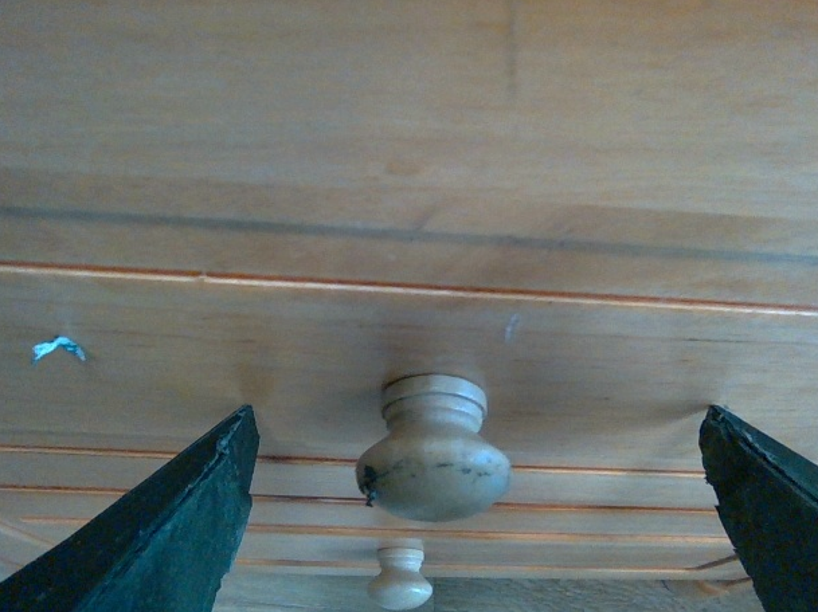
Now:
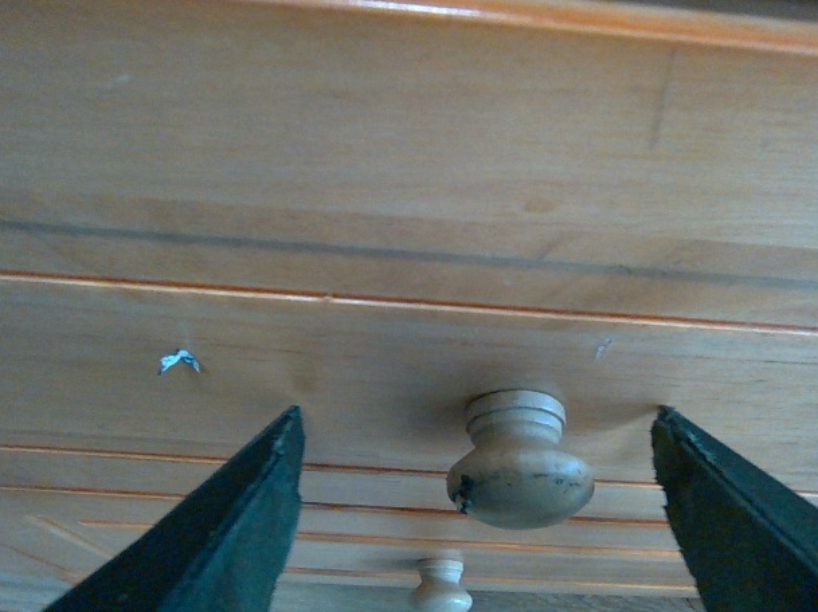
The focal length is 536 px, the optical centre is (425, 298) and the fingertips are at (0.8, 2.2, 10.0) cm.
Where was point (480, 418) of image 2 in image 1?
[393, 404]
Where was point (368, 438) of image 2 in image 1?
[291, 427]
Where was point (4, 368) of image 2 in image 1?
out of view
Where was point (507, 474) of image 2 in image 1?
[409, 464]
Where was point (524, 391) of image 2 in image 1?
[437, 375]
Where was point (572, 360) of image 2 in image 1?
[482, 341]
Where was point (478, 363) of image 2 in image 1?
[383, 346]
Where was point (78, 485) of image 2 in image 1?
[5, 482]
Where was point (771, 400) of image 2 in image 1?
[701, 381]
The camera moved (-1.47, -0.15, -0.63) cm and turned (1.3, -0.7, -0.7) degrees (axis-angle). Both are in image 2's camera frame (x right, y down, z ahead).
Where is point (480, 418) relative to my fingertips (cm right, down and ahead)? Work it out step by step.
Same point in image 1: (393, 404)
Lens distortion: small
With the camera's turn undone = (393, 404) rotated by (-1.3, 0.7, 0.7) degrees = (398, 416)
Parallax in x = 398 - 480 = -82 px
Pixels from centre = 398 - 425 = -27 px
Depth = (focal length * move right - pixels from centre * move ahead) / parallax = (536 * (-1.47) - (-27) * (-0.63)) / (-82) = (-787.92 - 17.01) / (-82) = -804.93 / (-82) = 9.8 cm
Right of the camera = (x - centre x) * depth / focal length = (480 - 425) * 9.8 / 536 = 1.0 cm
Down from the camera = (y - centre y) * depth / focal length = (418 - 298) * 9.8 / 536 = 2.2 cm
From the fingertips = (right, down, depth) - fingertips = (1.0, 2.2, 9.8) - (0.8, 2.2, 10.0) = (0.2, 0.0, -0.2) cm
If I closed now, would that point be between the fingertips? yes
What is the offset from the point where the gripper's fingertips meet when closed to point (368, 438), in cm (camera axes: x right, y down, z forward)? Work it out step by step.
Same point in image 1: (291, 427)
Lens distortion: small
With the camera's turn undone = (291, 427) rotated by (-1.3, 0.7, 0.7) degrees = (296, 438)
Parallax in x = 296 - 368 = -72 px
Pixels from centre = 296 - 425 = -129 px
Depth = (focal length * move right - pixels from centre * move ahead) / parallax = (536 * (-1.47) - (-129) * (-0.63)) / (-72) = (-787.92 - 81.27) / (-72) = -869.19 / (-72) = 12.1 cm
Right of the camera = (x - centre x) * depth / focal length = (368 - 425) * 12.1 / 536 = -1.3 cm
Down from the camera = (y - centre y) * depth / focal length = (438 - 298) * 12.1 / 536 = 3.2 cm
From the fingertips = (right, down, depth) - fingertips = (-1.3, 3.2, 12.1) - (0.8, 2.2, 10.0) = (-2.1, 1.0, 2.1) cm
If I closed now, would that point be between the fingertips? no
